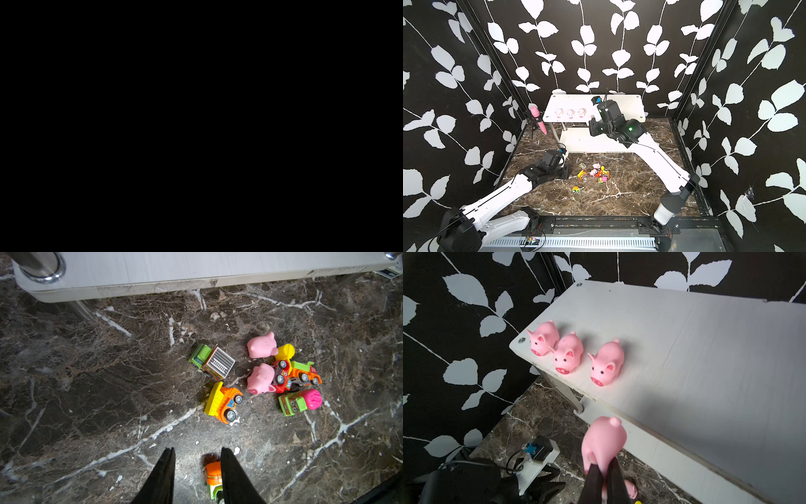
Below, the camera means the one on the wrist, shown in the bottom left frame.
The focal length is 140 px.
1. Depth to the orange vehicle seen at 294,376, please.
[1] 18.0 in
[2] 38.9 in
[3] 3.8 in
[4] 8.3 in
4
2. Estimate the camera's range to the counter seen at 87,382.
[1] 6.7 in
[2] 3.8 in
1
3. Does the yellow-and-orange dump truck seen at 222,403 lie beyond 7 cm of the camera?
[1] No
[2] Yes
2
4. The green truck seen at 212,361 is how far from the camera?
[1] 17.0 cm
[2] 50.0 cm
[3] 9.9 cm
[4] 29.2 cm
1
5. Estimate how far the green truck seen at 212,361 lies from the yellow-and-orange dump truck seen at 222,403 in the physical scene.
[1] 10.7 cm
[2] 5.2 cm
2
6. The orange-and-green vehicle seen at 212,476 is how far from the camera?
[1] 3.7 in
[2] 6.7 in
2
